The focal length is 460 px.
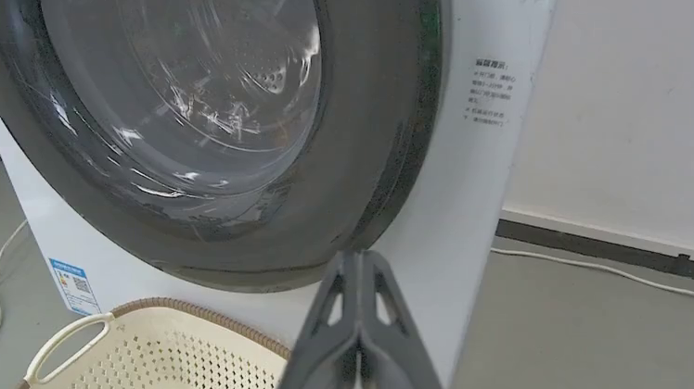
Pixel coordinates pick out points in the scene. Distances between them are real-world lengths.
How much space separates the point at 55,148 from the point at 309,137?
0.303 metres

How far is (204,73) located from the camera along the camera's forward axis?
0.457 m

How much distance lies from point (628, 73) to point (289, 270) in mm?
682

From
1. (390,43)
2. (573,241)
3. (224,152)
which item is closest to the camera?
(390,43)

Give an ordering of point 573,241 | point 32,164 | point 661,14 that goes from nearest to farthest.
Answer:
1. point 32,164
2. point 661,14
3. point 573,241

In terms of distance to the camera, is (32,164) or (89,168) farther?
(32,164)

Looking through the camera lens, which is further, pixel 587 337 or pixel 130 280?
pixel 587 337

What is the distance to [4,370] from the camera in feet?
2.118

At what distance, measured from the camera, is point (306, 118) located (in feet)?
1.381

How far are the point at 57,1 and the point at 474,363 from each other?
2.331 feet

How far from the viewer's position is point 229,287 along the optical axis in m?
0.481

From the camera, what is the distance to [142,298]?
0.621 meters

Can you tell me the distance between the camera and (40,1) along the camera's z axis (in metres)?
0.448

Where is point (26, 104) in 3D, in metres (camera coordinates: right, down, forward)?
(-0.333, -0.094, 0.474)

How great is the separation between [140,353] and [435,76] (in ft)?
1.751

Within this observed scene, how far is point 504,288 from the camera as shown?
0.853 metres

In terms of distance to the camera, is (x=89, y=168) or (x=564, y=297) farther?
(x=564, y=297)

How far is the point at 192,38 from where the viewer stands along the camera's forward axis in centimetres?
44.3

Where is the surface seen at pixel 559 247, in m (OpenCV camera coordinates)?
(0.446, 0.112, 0.944)

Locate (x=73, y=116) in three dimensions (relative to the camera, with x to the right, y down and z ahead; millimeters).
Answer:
(-288, -83, 484)

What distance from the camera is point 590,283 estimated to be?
2.842 feet

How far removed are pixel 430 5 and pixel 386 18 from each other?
0.033 m

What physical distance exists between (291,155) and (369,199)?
0.108 metres
